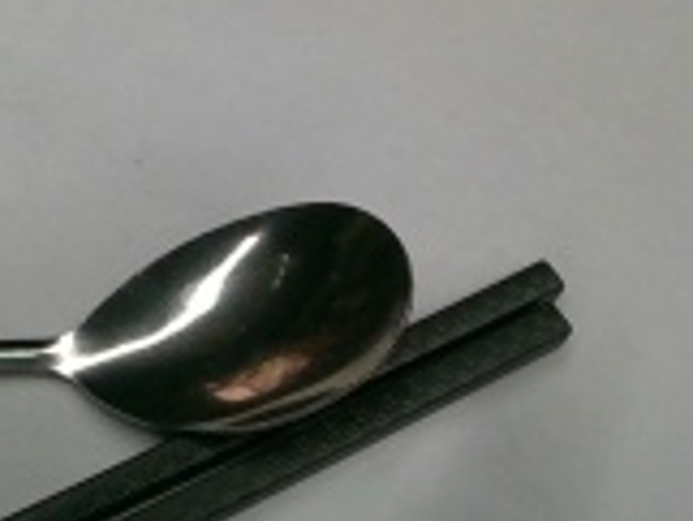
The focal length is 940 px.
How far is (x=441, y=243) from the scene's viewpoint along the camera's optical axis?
16.8cm

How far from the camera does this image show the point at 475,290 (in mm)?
164

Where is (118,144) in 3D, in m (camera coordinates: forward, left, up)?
(0.167, 0.042, 0.021)

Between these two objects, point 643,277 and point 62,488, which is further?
point 643,277

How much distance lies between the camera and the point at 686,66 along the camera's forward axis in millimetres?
207

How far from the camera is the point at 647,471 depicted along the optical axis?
0.494 ft

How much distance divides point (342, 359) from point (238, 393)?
0.050 ft

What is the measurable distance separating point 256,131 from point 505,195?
0.158 ft

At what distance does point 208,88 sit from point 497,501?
0.299 ft

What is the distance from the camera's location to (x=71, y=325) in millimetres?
145

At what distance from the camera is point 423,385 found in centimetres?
14.7

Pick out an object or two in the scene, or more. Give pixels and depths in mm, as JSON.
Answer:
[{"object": "metal spoon", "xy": [247, 316], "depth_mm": 139}]

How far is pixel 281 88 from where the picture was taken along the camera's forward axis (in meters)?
0.182

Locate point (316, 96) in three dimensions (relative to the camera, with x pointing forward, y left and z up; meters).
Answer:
(0.183, 0.006, 0.032)

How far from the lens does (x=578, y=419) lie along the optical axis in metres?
0.153

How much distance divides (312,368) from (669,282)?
7.4cm

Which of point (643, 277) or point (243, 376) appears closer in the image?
point (243, 376)
